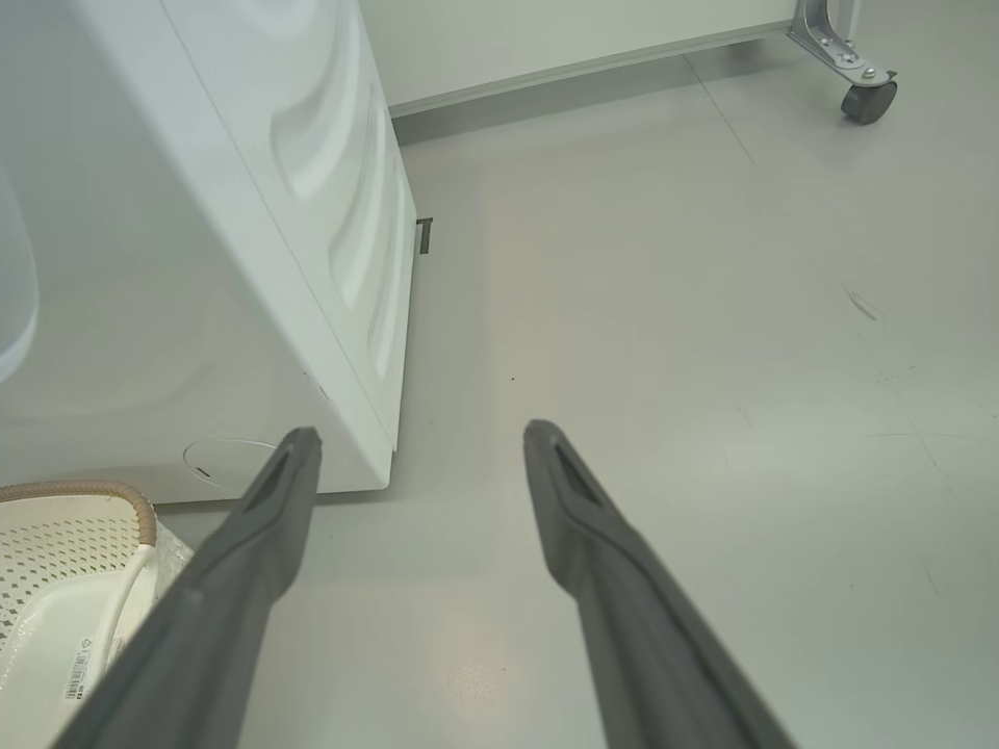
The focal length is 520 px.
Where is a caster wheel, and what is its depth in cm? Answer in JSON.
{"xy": [866, 102], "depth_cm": 60.6}
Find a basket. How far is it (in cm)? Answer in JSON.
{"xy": [24, 573], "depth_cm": 48.2}
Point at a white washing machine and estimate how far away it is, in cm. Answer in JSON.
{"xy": [121, 157], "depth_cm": 21.0}
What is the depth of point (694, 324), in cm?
51.0
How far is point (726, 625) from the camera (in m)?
0.35
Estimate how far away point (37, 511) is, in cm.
42.1
